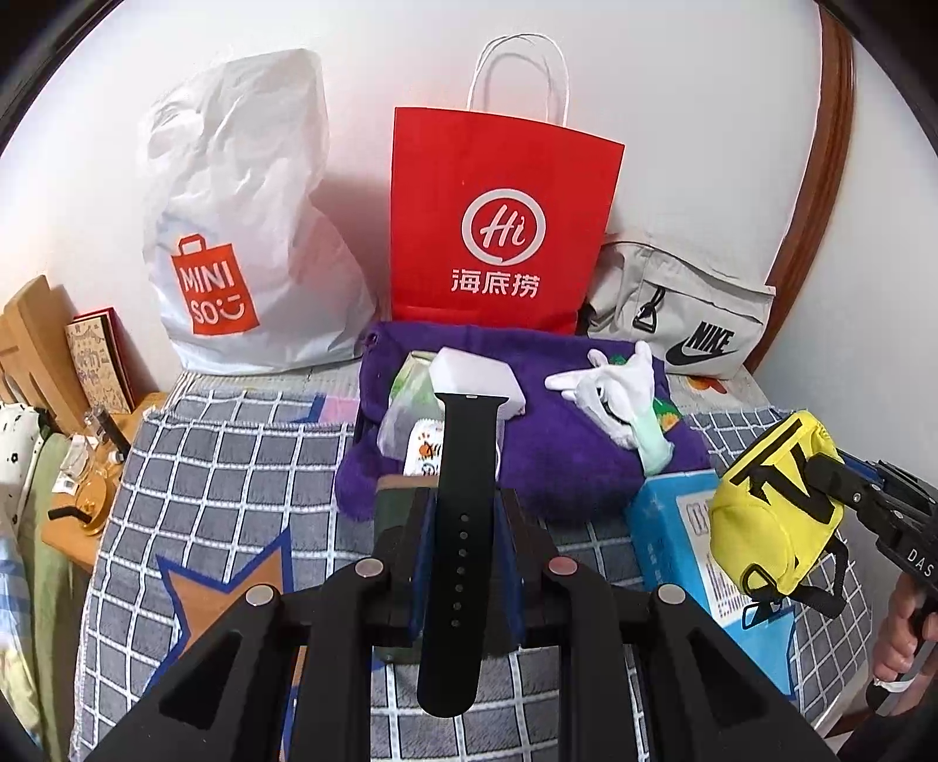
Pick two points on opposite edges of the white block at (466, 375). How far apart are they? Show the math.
Real size ≈ 9.2 cm
Endpoints: (432, 361), (524, 400)
Size in pixels = √((524 - 432)² + (400 - 361)²) = 100 px
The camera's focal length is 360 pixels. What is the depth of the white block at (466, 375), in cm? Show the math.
Distance = focal length · real size / size in pixels = 360 · 9.2 / 100 = 33.1 cm
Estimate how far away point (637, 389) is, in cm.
33.3
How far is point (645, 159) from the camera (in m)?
0.370
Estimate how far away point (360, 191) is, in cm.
37.9
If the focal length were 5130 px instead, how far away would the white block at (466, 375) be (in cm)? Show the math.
Distance = focal length · real size / size in pixels = 5130 · 9.2 / 100 = 472.0 cm
